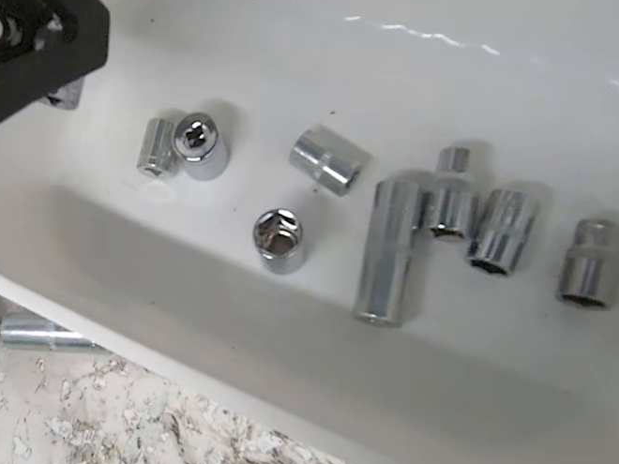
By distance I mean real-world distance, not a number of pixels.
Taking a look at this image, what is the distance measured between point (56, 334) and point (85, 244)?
1.59 inches

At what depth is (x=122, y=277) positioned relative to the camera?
0.830 ft

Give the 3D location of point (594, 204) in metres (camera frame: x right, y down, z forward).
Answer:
(0.089, -0.007, 0.253)

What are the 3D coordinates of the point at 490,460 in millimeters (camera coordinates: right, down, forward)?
(55, 71, 231)

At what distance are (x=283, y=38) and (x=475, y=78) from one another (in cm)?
7.3

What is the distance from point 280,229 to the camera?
24.4cm

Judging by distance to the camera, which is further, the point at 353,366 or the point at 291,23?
the point at 291,23

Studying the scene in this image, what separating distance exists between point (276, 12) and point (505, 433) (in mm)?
171

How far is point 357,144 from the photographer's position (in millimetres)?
263

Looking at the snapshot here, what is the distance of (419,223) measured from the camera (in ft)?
0.82

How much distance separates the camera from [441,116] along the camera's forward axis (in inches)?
10.37

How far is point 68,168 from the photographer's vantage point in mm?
266

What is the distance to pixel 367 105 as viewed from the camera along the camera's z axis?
266 millimetres

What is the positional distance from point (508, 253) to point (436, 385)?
47 mm

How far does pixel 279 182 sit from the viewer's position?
0.26 meters

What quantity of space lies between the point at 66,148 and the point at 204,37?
0.246 ft

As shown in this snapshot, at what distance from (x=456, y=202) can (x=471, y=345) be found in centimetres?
4.6

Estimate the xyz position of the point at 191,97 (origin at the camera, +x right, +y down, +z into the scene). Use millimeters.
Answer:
(-51, -53, 271)

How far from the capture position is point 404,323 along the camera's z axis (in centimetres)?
24.6
